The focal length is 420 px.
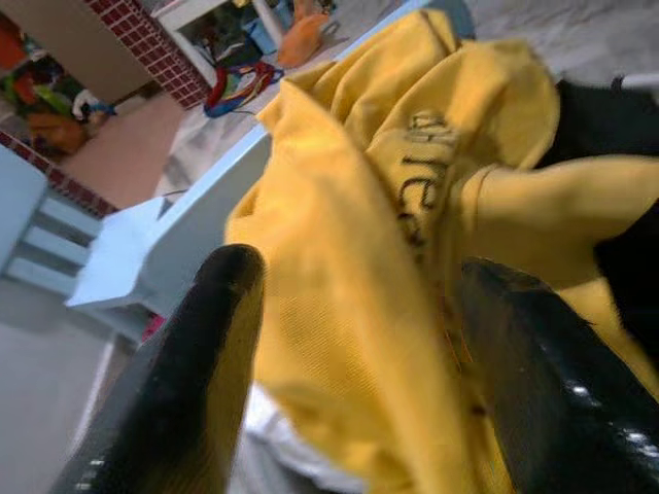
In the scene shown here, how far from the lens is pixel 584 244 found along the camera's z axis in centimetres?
19.0

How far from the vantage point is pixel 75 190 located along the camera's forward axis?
1167mm

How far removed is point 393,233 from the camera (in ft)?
0.54

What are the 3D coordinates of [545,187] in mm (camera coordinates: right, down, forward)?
(90, -24, 174)

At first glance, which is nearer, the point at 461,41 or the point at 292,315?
the point at 292,315

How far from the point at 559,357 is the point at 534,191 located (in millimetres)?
130

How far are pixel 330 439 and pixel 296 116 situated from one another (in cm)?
16.3

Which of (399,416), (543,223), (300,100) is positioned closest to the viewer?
(399,416)

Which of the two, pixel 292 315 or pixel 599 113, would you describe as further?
pixel 599 113

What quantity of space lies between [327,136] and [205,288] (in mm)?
149

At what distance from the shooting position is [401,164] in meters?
0.19

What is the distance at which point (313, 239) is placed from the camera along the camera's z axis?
0.17 metres

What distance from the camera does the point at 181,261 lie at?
0.37 m

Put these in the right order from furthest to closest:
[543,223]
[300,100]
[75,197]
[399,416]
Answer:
[75,197]
[300,100]
[543,223]
[399,416]

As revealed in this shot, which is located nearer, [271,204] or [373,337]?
[373,337]

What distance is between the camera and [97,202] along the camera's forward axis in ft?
3.98

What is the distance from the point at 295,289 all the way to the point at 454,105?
141 millimetres

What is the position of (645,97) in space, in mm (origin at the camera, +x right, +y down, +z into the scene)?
(185, -87, 244)

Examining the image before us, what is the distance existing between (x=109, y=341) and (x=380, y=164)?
47.40 inches

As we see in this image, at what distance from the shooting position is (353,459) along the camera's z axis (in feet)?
0.53

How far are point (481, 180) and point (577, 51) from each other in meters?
1.13

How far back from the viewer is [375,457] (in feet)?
0.52

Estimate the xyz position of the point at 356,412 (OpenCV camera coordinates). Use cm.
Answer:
(1.0, 6.1, 15.2)
